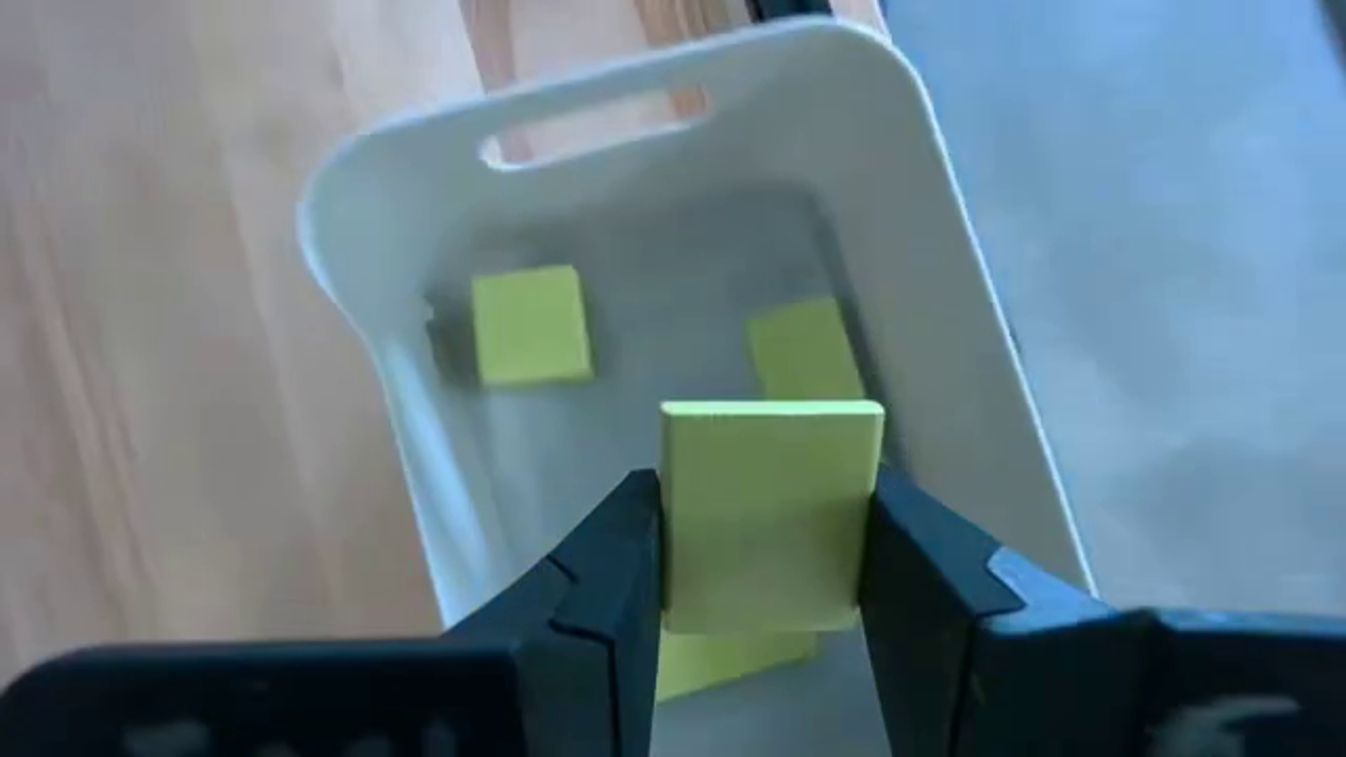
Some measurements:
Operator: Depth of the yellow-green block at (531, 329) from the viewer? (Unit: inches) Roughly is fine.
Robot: Approximately 7 in.
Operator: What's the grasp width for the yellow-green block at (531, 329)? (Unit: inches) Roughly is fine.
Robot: Probably around 1 in.
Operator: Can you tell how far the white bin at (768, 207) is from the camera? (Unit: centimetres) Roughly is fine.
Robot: About 22 cm.
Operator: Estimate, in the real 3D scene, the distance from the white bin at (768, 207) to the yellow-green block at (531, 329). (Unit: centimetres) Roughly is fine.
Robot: Estimated: 9 cm.
